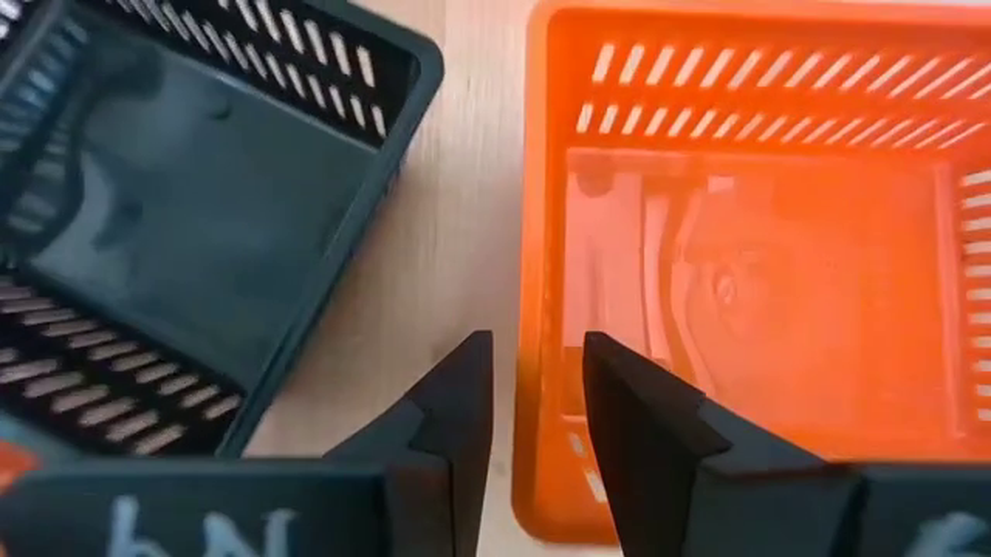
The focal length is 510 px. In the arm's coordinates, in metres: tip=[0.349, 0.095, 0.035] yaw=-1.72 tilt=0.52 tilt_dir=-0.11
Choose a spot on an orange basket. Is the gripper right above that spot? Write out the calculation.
Orange basket: at (761, 246)
Going straight down, the gripper lands at: (540, 364)
Offset right in the image: about 0.073 m
Offset up in the image: about 0.037 m
Image right, in the arm's axes = (cos(yaw), sin(yaw)) = (cos(-1.72), sin(-1.72)) = (-0.149, -0.989)
Image up, in the arm's axes = (-sin(yaw), cos(yaw)) = (0.989, -0.149)
Move = offset right * image right + offset up * image up = 0.073 * (-0.149, -0.989) + 0.037 * (0.989, -0.149) = (0.026, -0.078) m
Goal = tip + move = (0.349, 0.095) + (0.026, -0.078) = (0.375, 0.017) m
Length of the move = sqrt(0.026^2 + (-0.078)^2) = 0.082 m
Lined up (within 0.02 m)? 0.082 >= 0.02, so no
